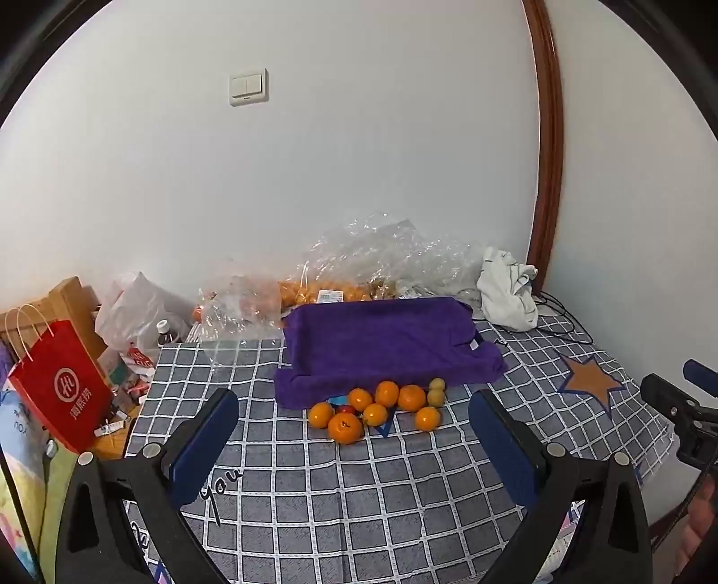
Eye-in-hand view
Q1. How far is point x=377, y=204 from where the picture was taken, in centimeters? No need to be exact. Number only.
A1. 62

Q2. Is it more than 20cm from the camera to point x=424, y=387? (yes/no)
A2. yes

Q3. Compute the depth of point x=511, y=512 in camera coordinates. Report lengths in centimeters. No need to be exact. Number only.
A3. 22

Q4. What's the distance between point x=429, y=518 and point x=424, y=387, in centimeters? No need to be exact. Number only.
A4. 21

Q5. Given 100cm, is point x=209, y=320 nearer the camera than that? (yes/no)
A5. yes

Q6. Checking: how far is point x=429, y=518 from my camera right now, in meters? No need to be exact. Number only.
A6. 0.24

